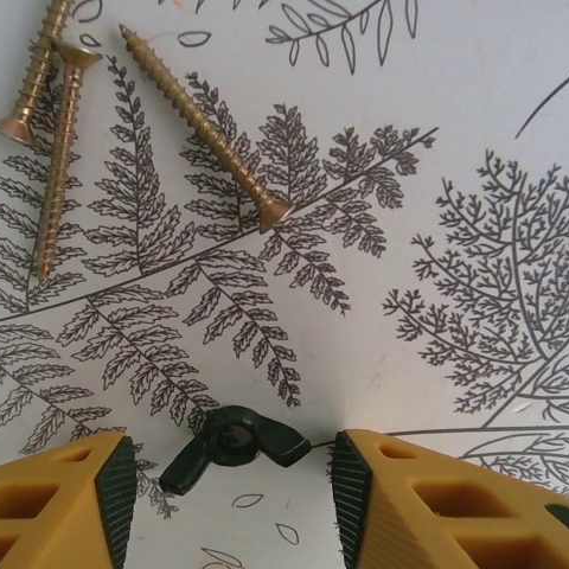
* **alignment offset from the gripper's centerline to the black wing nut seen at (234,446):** 0.0 inches left and 0.1 inches up.
